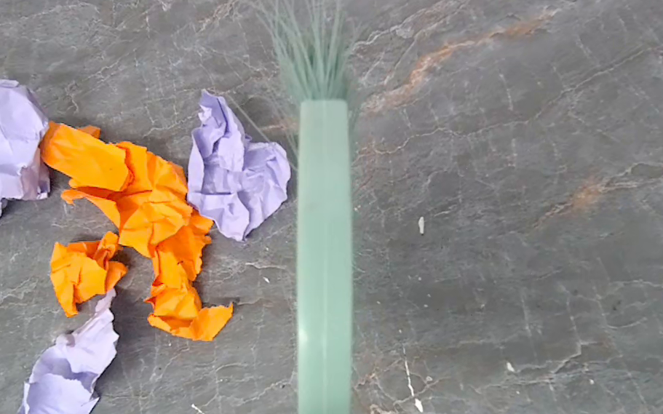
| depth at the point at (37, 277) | 29.3 centimetres |
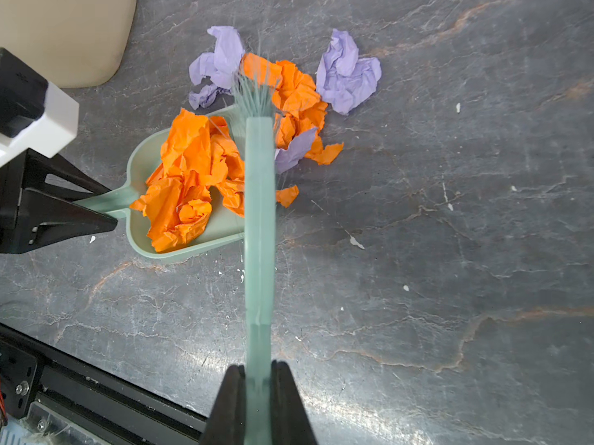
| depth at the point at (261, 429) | 7.6 centimetres |
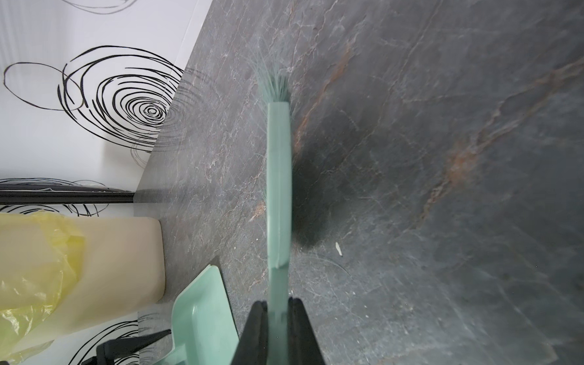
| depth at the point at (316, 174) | 17.6 centimetres |
